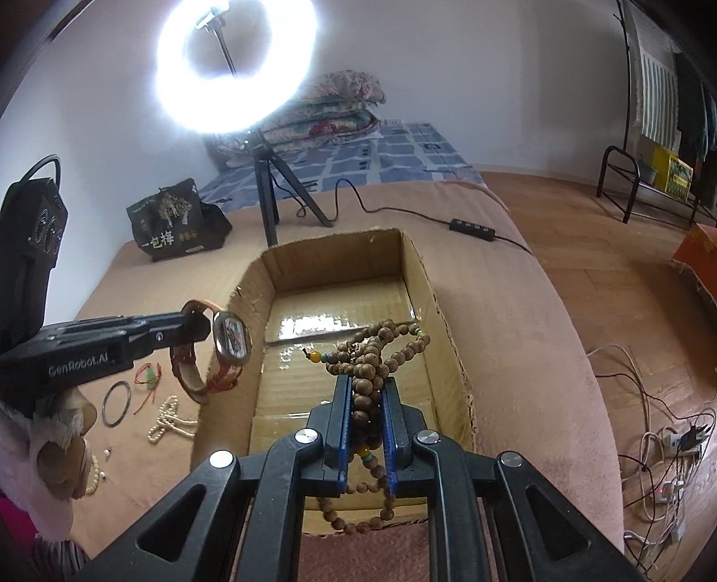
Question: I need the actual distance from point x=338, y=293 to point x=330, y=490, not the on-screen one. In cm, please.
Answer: 25.5 cm

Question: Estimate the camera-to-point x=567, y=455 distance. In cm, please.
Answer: 15.4 cm

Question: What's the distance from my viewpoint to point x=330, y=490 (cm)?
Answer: 6.4 cm

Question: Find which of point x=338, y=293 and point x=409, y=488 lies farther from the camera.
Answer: point x=338, y=293

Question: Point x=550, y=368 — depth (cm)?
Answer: 21.5 cm

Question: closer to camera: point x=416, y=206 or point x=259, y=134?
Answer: point x=259, y=134

